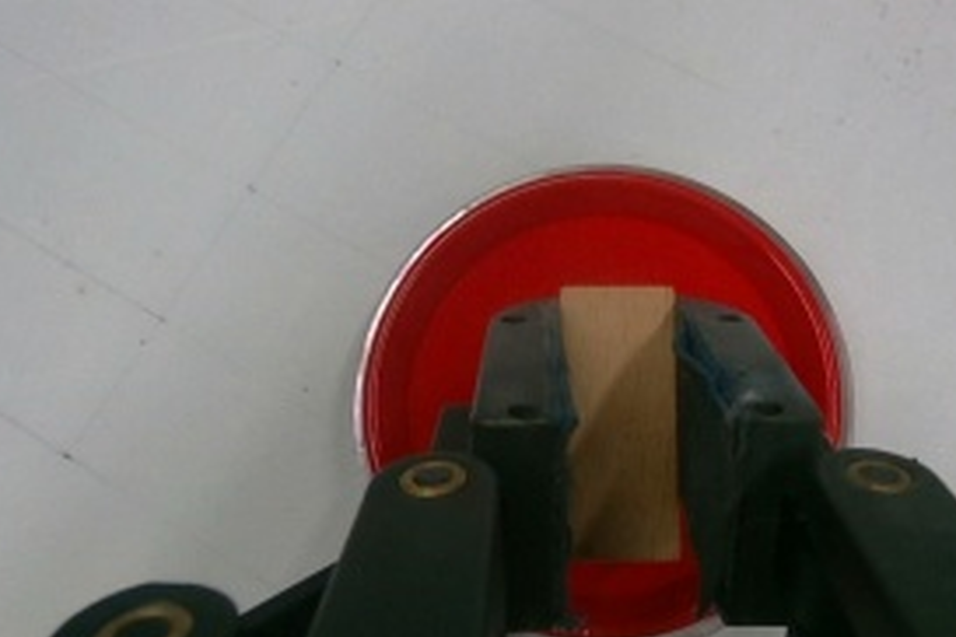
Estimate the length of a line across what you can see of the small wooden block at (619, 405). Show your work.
Physical size ≈ 3.6 cm
Endpoints: (615, 287), (625, 563)
Apparent size = √((625 - 615)² + (563 - 287)²) = 276 px
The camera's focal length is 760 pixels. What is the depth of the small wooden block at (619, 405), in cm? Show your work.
Depth = focal length × physical size / apparent size = 760 × 3.6 / 276 = 9.9 cm
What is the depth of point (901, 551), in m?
0.066
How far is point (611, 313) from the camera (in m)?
0.097
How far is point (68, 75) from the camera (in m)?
0.152
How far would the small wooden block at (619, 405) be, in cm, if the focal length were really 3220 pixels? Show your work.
Depth = focal length × physical size / apparent size = 3220 × 3.6 / 276 = 42.0 cm
